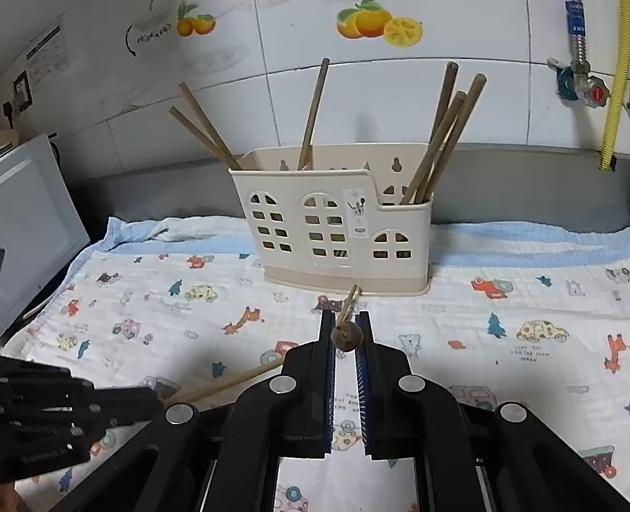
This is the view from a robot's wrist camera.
The white printed cloth seen at (531, 356) sits 9.4 inches from the camera.
The photo places point (121, 18) at a depth of 14.1 inches.
The depth of point (123, 349) exceeds that of point (310, 347) by 9.2 inches.
The actual distance between the white printed cloth seen at (531, 356) and point (508, 294) is close to 3.3 inches.
The range from the camera to point (484, 185) is 14.6 inches.
Comparing point (508, 294) and point (307, 415), the more distant object is point (508, 294).
